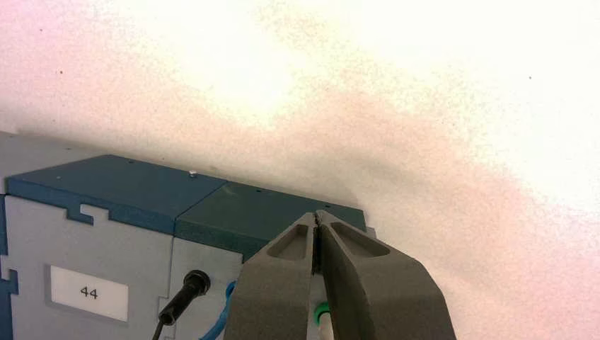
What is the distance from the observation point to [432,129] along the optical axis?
20.5cm

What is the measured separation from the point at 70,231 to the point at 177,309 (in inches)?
3.08

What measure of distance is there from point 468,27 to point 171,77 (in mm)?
206

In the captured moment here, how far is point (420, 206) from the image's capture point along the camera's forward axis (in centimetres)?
21.7

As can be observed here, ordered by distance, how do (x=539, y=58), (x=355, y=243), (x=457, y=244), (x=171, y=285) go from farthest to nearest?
(x=457, y=244), (x=539, y=58), (x=171, y=285), (x=355, y=243)

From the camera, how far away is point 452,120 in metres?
0.20

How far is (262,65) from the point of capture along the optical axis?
21.2cm

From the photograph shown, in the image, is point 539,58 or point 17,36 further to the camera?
point 17,36

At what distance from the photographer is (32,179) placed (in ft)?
0.53

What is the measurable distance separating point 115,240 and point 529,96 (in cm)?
26.2

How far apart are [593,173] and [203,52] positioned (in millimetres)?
277

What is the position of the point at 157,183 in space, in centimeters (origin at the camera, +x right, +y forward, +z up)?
(-8.6, 18.7, -0.8)

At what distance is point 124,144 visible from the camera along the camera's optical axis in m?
0.24

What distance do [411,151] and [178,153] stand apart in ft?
0.57

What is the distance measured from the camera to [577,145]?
0.19 meters

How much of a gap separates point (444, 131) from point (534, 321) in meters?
0.16

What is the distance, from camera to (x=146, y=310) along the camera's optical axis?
166 mm

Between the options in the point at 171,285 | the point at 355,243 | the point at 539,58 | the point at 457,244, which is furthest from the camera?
the point at 457,244

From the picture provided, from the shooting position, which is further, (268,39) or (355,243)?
(268,39)

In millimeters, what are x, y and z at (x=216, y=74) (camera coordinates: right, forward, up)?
(-58, 218, 71)

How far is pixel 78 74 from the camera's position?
234mm

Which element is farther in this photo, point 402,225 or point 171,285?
point 402,225

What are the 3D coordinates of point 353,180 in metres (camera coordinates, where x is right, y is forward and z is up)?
(0.042, 0.220, -0.006)
